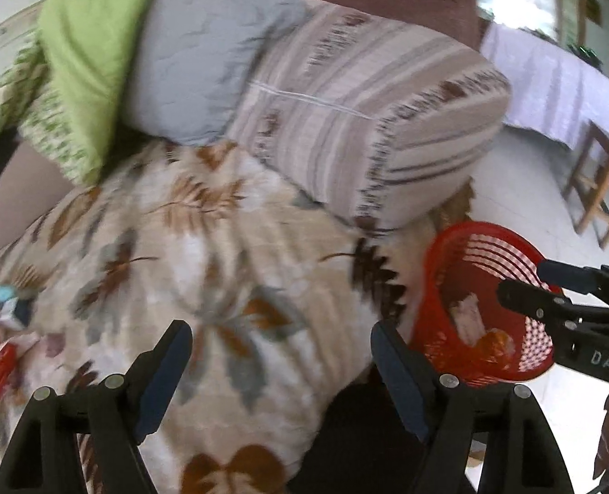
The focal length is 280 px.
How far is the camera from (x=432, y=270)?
0.267 m

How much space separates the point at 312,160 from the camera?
1.060 feet

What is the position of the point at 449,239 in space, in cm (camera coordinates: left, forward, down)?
(-17.2, 30.1, -0.9)

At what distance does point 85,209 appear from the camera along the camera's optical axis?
1.350 feet

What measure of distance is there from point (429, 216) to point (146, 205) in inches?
16.75

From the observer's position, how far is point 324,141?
30.7cm

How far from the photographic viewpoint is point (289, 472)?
7.22 inches

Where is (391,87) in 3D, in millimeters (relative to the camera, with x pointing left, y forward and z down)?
(-104, 275, -184)

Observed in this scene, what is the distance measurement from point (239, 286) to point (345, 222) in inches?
5.52

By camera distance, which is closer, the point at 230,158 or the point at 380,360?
the point at 380,360

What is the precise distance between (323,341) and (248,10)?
0.529m

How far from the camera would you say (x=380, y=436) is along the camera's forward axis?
204 mm

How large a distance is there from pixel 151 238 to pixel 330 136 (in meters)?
0.266

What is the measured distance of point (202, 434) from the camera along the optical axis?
7.07 inches

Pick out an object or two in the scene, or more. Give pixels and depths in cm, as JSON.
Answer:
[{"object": "leaf-patterned bedspread", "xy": [174, 264], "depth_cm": 30.4}, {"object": "pillow", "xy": [365, 119], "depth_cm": 26.9}, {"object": "leaf-print bed cover", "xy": [210, 264], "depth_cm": 29.8}]

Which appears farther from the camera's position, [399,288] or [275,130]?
[275,130]

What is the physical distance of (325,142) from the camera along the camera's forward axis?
1.001 feet

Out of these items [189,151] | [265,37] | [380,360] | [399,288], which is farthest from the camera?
[189,151]
